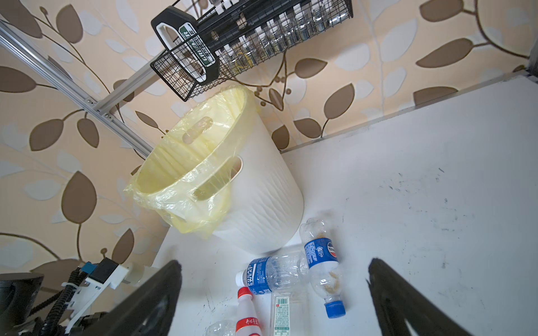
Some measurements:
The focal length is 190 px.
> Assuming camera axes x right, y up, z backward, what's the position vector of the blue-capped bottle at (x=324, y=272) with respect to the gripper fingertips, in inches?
(3.5, -5.0, -9.3)
